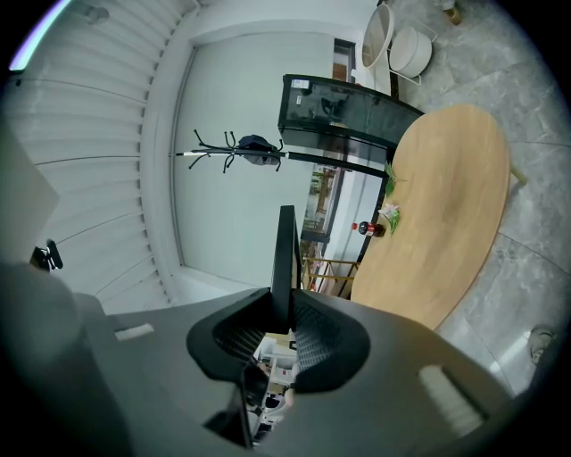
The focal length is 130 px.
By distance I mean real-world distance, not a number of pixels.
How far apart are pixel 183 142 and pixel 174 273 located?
194.5 centimetres

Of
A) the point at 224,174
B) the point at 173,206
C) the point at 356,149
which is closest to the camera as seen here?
the point at 356,149

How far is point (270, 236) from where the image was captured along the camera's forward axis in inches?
61.29

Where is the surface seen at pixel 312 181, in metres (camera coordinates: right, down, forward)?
(0.334, -0.496, 1.453)

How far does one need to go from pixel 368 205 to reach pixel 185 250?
8.165ft

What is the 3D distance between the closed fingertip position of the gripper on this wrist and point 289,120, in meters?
0.878

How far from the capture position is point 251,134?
47.22 inches

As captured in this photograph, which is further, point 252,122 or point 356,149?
point 252,122

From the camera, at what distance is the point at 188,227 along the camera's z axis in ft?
5.453

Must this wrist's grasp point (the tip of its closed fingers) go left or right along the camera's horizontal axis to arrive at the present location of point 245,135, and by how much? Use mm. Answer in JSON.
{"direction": "left", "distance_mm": 374}

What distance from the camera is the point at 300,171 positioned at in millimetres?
1295

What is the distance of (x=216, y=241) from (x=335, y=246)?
1.467 m

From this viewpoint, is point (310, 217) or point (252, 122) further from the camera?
point (310, 217)

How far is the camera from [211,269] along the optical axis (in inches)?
72.80

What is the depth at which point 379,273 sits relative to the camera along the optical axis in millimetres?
509

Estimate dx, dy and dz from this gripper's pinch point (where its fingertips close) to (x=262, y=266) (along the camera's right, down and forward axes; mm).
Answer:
(-257, 479, 1603)

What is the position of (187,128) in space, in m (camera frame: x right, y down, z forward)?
(-1.158, -1.181, 1.227)

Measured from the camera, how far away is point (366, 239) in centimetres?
124.5

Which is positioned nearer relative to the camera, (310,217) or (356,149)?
(356,149)

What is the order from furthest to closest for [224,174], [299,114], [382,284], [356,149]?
[224,174]
[356,149]
[299,114]
[382,284]

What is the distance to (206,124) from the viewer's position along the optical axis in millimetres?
1195

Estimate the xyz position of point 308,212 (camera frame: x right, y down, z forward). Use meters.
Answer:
(0.301, -0.154, 1.580)

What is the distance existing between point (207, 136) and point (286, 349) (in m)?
3.419

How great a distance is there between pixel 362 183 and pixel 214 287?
2.189 metres

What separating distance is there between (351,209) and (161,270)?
275.0 cm

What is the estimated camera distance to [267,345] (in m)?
2.077

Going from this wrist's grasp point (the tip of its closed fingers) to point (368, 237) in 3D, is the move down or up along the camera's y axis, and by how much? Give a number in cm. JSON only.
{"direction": "down", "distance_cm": 7.1}
